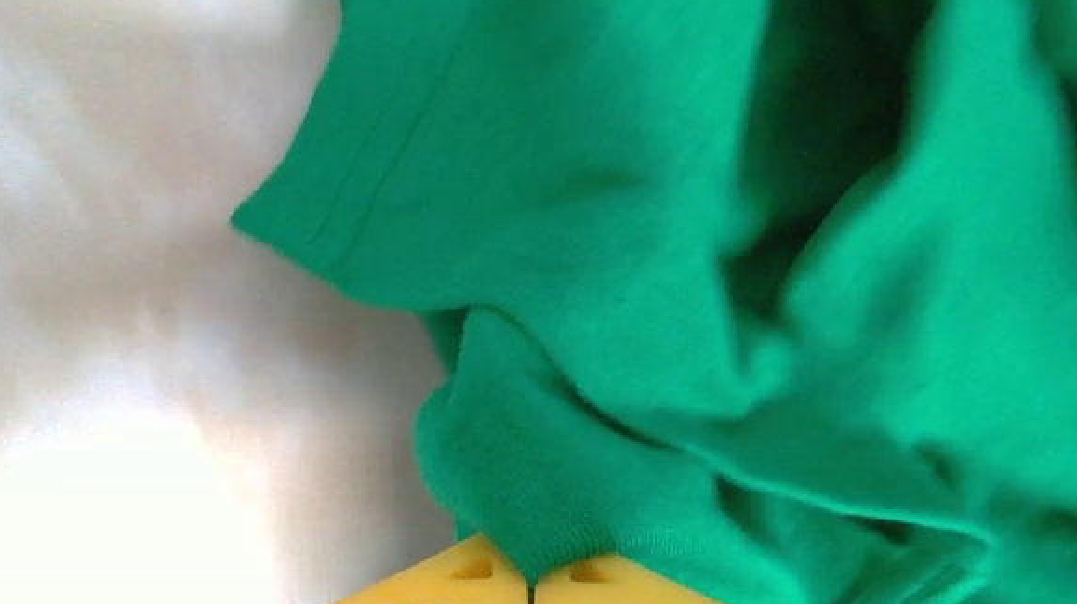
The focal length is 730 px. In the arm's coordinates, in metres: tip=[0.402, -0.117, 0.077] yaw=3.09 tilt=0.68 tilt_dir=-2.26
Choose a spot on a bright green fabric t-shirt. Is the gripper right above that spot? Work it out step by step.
Bright green fabric t-shirt: pixel (789, 292)
Where the gripper would land: (395, 491)
Gap right in the picture ≈ 0.078 m
Gap up in the picture ≈ 0.043 m
Picture right, in the arm's axes = (cos(yaw), sin(yaw)) = (cos(3.09), sin(3.09)) = (-0.999, 0.052)
Picture up, in the arm's axes = (-sin(yaw), cos(yaw)) = (-0.052, -0.999)
Move = gap right · picture right + gap up · picture up = 0.078 · (-0.999, 0.052) + 0.043 · (-0.052, -0.999) = (-0.080, -0.039) m
Goal = tip + move = (0.402, -0.117) + (-0.080, -0.039) = (0.322, -0.156) m
Distance to move = √((-0.080)² + (-0.039)²) = 0.089 m
Lined up (within 0.02 m)? 0.089 ≥ 0.02, so no
